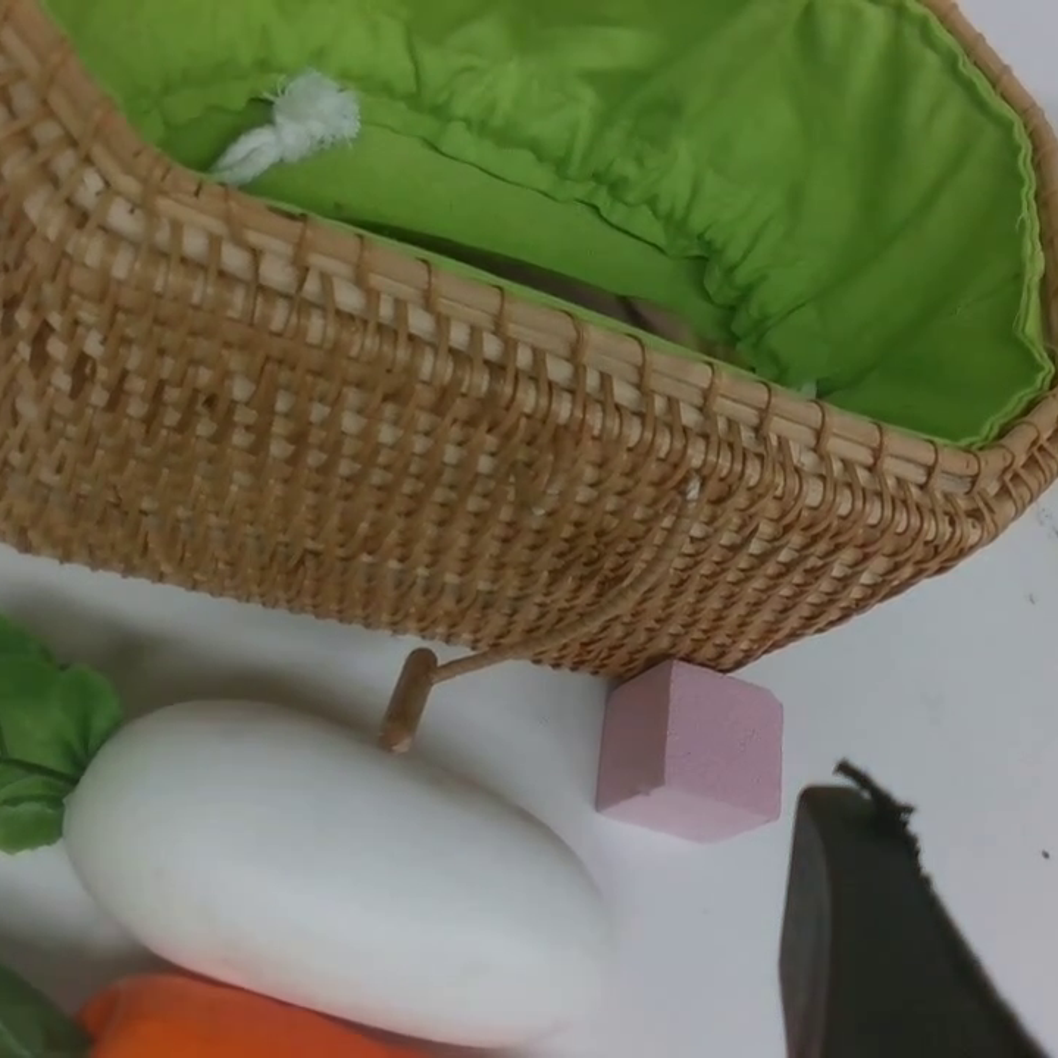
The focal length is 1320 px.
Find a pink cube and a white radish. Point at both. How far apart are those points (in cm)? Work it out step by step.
Pink cube: at (694, 748), depth ≈ 34.2 cm
White radish: at (334, 869), depth ≈ 27.0 cm
Gap across the image ≈ 8.5 cm
Depth gap = 34.2 - 27.0 = 7.2 cm
Straight-line distance = √(gap across the image² + depth gap²) = √(8.5² + 7.2²) = 11.1 cm
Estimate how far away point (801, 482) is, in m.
0.274
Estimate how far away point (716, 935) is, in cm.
36.5
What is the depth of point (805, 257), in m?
0.399
